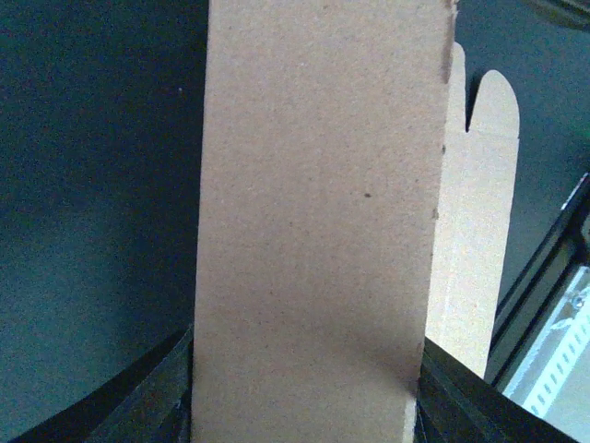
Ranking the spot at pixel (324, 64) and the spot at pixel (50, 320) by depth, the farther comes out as the spot at pixel (50, 320).
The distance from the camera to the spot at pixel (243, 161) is 74 mm.
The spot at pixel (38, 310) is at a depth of 138 mm.
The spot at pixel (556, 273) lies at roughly 305 mm from the camera.
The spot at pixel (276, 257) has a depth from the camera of 74 mm.
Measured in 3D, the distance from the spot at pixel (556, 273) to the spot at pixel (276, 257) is 324 mm.
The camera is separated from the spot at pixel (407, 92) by 70 mm.
